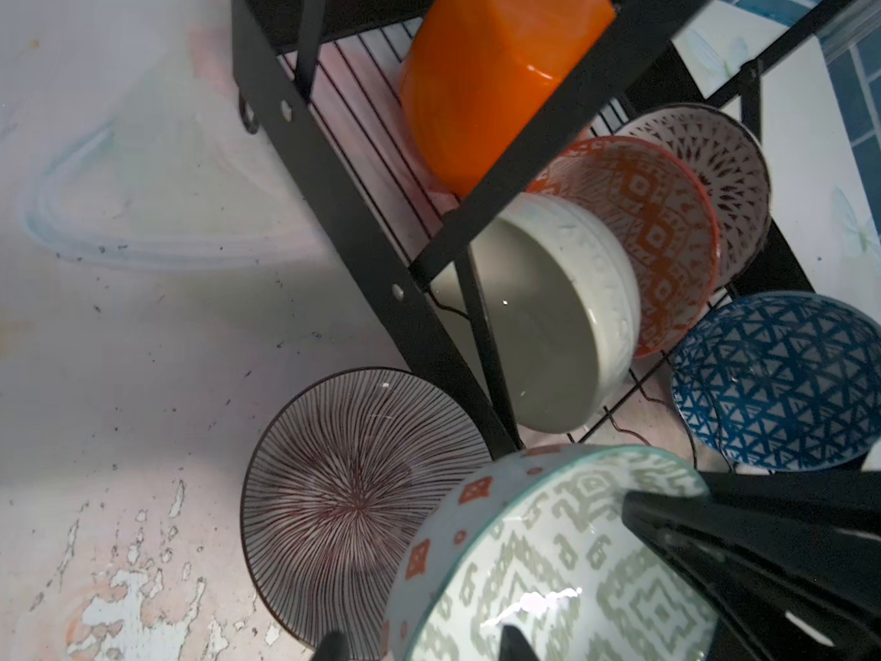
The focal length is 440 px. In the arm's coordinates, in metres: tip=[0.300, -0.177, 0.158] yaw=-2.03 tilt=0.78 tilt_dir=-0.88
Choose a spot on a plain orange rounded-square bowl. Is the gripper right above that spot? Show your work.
Plain orange rounded-square bowl: pixel (493, 68)
Spot straight below the gripper: (387, 627)
Offset right in the picture ≈ 0.054 m
Offset up in the picture ≈ 0.204 m
Picture right, in the arm's axes = (cos(yaw), sin(yaw)) = (cos(-2.03), sin(-2.03)) = (-0.443, -0.896)
Picture up, in the arm's axes = (-sin(yaw), cos(yaw)) = (0.896, -0.443)
Move = offset right × picture right + offset up × picture up = 0.054 × (-0.443, -0.896) + 0.204 × (0.896, -0.443) = (0.159, -0.139) m
Target = tip + move = (0.300, -0.177) + (0.159, -0.139) = (0.459, -0.316) m
Length of the move = √(0.159² + (-0.139)²) = 0.211 m
Lined up (within 0.02 m)? 0.211 ≥ 0.02, so no
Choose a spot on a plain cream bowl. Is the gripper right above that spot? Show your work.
Plain cream bowl: pixel (555, 319)
Spot straight below the gripper: (387, 627)
Offset right in the picture ≈ 0.080 m
Offset up in the picture ≈ 0.098 m
Picture right, in the arm's axes = (cos(yaw), sin(yaw)) = (cos(-2.03), sin(-2.03)) = (-0.443, -0.896)
Picture up, in the arm's axes = (-sin(yaw), cos(yaw)) = (0.896, -0.443)
Move = offset right × picture right + offset up × picture up = 0.080 × (-0.443, -0.896) + 0.098 × (0.896, -0.443) = (0.052, -0.115) m
Target = tip + move = (0.300, -0.177) + (0.052, -0.115) = (0.352, -0.292) m
Length of the move = √(0.052² + (-0.115)²) = 0.126 m
Lined up (within 0.02 m)? 0.126 ≥ 0.02, so no
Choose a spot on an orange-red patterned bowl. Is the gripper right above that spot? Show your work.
Orange-red patterned bowl: pixel (656, 237)
Spot straight below the gripper: (387, 627)
Offset right in the picture ≈ 0.161 m
Offset up in the picture ≈ 0.157 m
Picture right, in the arm's axes = (cos(yaw), sin(yaw)) = (cos(-2.03), sin(-2.03)) = (-0.443, -0.896)
Picture up, in the arm's axes = (-sin(yaw), cos(yaw)) = (0.896, -0.443)
Move = offset right × picture right + offset up × picture up = 0.161 × (-0.443, -0.896) + 0.157 × (0.896, -0.443) = (0.069, -0.214) m
Target = tip + move = (0.300, -0.177) + (0.069, -0.214) = (0.369, -0.391) m
Length of the move = √(0.069² + (-0.214)²) = 0.225 m
Lined up (within 0.02 m)? 0.225 ≥ 0.02, so no
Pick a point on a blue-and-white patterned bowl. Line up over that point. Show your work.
Blue-and-white patterned bowl: pixel (784, 379)
Spot straight below the gripper: (387, 627)
Offset right in the picture ≈ 0.264 m
Offset up in the picture ≈ 0.095 m
Picture right, in the arm's axes = (cos(yaw), sin(yaw)) = (cos(-2.03), sin(-2.03)) = (-0.443, -0.896)
Picture up, in the arm's axes = (-sin(yaw), cos(yaw)) = (0.896, -0.443)
Move = offset right × picture right + offset up × picture up = 0.264 × (-0.443, -0.896) + 0.095 × (0.896, -0.443) = (-0.032, -0.279) m
Target = tip + move = (0.300, -0.177) + (-0.032, -0.279) = (0.268, -0.456) m
Length of the move = √((-0.032)² + (-0.279)²) = 0.281 m
Lined up before the move (within 0.02 m)? 0.281 ≥ 0.02, so no
